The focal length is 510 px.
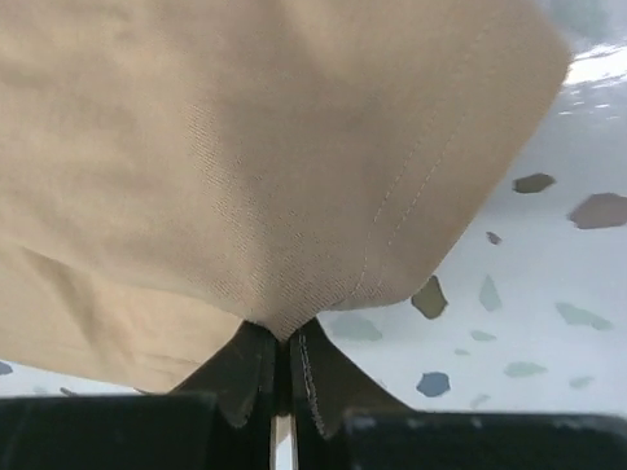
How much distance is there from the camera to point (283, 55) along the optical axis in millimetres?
135

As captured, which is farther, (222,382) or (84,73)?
(84,73)

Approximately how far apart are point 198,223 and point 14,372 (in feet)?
0.72

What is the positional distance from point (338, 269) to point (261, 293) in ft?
0.07

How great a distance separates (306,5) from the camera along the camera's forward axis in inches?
5.09

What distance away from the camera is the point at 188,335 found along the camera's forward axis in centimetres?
19.8

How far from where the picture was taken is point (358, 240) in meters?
0.14

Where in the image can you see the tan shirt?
[189,121]

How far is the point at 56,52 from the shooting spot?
0.496 feet

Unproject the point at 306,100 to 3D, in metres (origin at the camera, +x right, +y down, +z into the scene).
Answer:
(-0.002, -0.036, 0.138)

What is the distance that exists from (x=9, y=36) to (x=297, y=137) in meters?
0.10

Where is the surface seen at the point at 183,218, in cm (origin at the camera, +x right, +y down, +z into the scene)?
(-3.9, -0.5, 15.0)

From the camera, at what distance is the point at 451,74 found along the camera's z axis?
13.1 cm

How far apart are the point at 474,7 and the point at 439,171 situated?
1.63 inches

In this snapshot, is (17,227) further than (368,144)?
Yes

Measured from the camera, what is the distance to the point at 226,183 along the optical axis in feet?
0.46

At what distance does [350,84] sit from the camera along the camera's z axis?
0.14 m
